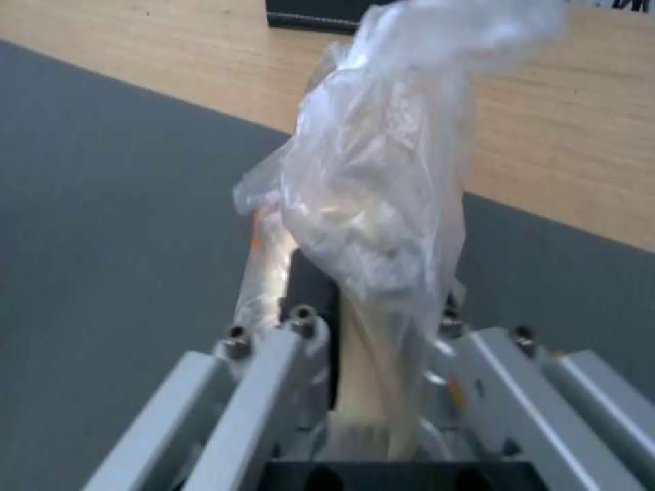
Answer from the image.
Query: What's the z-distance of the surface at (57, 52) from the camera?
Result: 0.303 m
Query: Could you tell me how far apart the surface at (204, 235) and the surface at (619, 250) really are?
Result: 0.234 m
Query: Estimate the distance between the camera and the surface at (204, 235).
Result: 0.193 m
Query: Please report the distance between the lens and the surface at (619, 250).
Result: 0.184 m
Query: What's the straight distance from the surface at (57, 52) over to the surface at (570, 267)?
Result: 0.424 m
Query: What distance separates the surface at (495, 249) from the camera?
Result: 0.186 m
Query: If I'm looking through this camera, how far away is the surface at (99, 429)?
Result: 0.141 m
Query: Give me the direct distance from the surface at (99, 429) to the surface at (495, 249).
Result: 0.204 m
